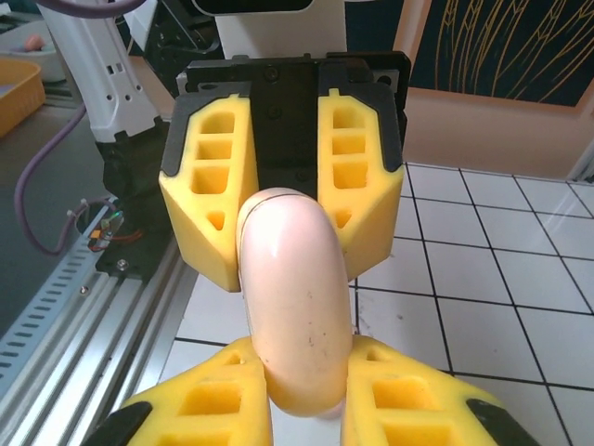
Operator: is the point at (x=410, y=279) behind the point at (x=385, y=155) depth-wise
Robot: Yes.
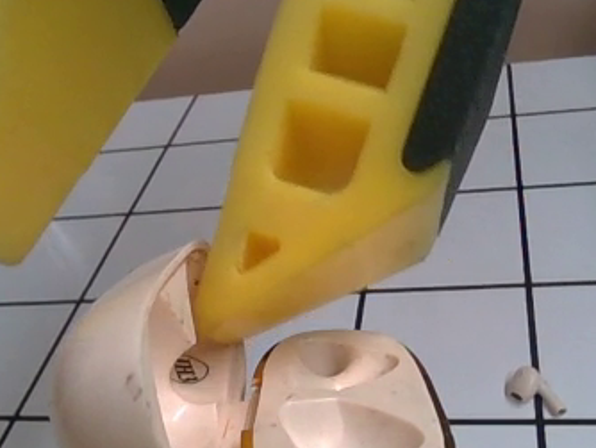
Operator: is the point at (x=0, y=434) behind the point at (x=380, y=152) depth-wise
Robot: Yes.
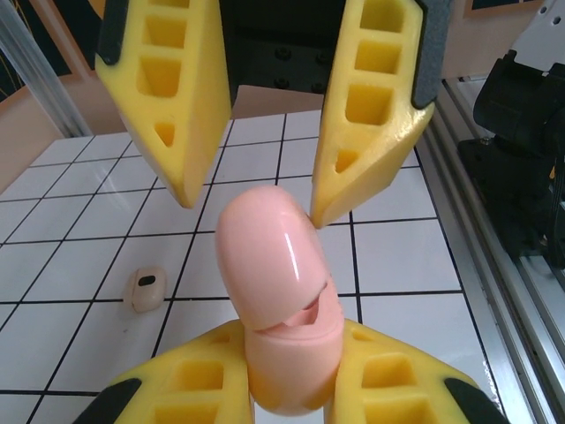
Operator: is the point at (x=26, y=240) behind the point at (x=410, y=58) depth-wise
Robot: Yes.
